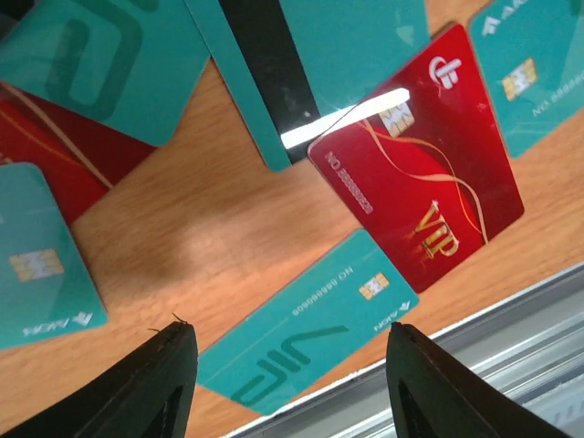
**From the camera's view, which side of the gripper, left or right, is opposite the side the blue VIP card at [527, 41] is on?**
Left

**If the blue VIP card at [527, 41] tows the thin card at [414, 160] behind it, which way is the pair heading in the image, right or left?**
Right

